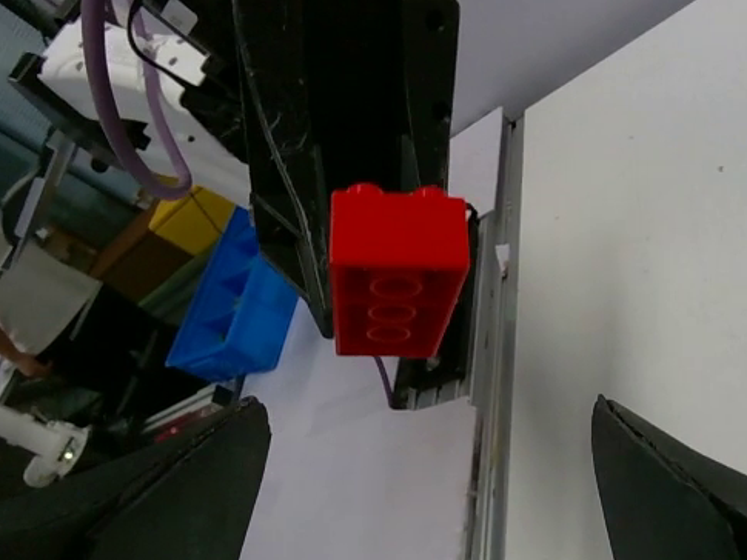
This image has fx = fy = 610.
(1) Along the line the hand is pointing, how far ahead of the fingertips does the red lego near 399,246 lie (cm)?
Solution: roughly 2.2cm
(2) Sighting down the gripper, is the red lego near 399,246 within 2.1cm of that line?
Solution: no
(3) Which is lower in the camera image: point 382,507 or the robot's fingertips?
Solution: point 382,507
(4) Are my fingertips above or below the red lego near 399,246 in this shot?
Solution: below
